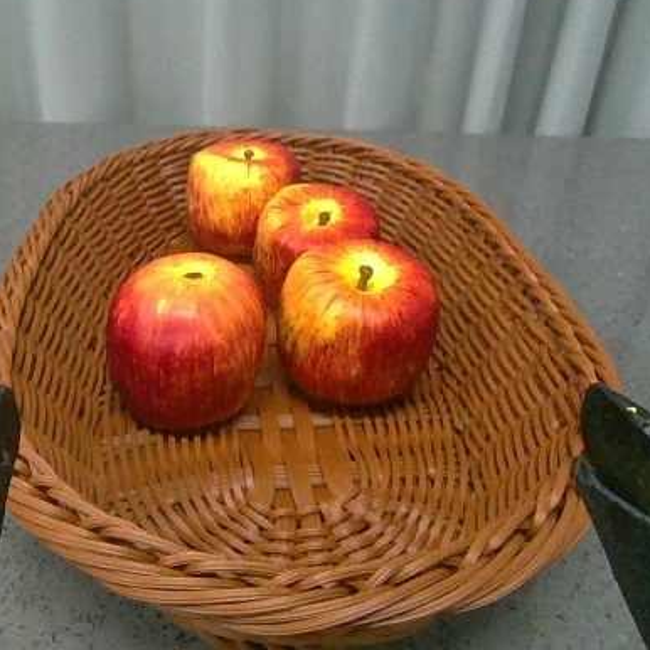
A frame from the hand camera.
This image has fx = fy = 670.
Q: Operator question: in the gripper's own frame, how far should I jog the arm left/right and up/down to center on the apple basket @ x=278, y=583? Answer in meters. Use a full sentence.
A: The in-plane displacement from the gripper axis to the apple basket @ x=278, y=583 amounts to 0.004 m to the right and 0.084 m down.
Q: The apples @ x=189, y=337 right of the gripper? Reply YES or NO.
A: NO
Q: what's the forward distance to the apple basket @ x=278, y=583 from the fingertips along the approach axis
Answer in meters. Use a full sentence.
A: In the gripper's forward direction, the gap from the tips to the apple basket @ x=278, y=583 measures 0.026 m.
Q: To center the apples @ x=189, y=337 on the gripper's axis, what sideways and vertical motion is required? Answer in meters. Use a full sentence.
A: Aligning the claw with the apples @ x=189, y=337 in the tool frame takes 0.023 m to the left and 0.085 m down.
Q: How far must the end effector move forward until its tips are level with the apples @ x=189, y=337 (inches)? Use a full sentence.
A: Along the gripper's pointing direction, the apples @ x=189, y=337 lies ahead of the fingertips by 5.0 in.
